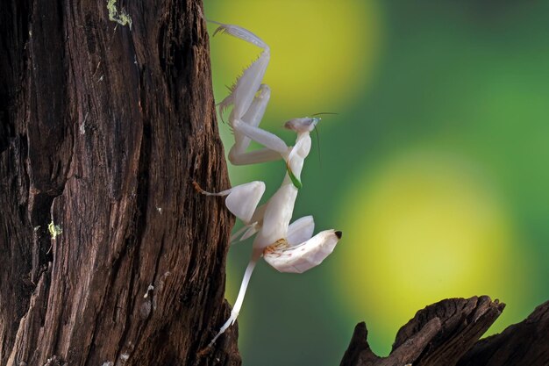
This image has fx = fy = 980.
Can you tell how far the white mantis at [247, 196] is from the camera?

approximately 0.177 meters

